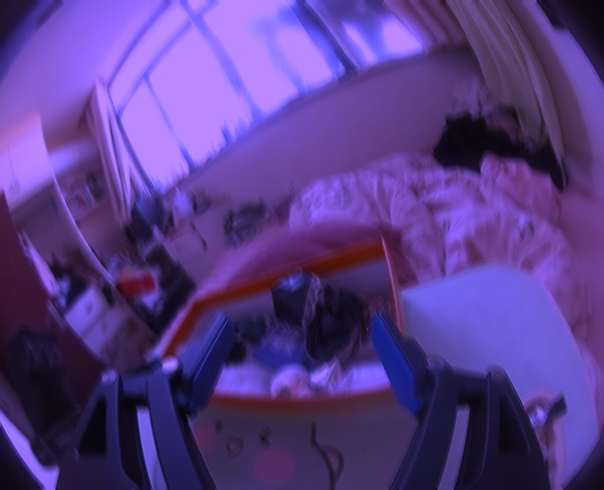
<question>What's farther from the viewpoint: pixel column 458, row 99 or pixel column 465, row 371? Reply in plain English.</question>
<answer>That's pixel column 458, row 99.</answer>
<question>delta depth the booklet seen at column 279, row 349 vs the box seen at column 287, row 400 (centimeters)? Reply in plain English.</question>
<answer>Depth difference is 9.2cm.</answer>
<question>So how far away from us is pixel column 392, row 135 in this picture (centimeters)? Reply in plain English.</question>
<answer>Its depth is about 102.7cm.</answer>
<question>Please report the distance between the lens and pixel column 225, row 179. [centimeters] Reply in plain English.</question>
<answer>Around 146.2cm.</answer>
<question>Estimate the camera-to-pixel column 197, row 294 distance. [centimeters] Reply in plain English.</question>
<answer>I'd estimate 107.9cm.</answer>
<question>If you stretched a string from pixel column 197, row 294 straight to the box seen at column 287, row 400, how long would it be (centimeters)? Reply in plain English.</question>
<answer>I'd say 110.2cm.</answer>
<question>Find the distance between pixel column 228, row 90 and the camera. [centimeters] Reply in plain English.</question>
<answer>It's about 120.9cm away.</answer>
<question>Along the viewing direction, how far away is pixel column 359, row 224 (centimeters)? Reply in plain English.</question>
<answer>Estimated at 34.4cm.</answer>
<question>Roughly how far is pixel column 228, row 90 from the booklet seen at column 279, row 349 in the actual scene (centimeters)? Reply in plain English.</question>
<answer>Close to 162.8cm.</answer>
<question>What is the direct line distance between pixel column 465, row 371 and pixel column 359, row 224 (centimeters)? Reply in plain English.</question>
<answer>~26.0cm</answer>
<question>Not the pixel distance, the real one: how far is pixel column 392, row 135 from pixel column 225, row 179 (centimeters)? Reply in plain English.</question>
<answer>I get 107.7cm.</answer>
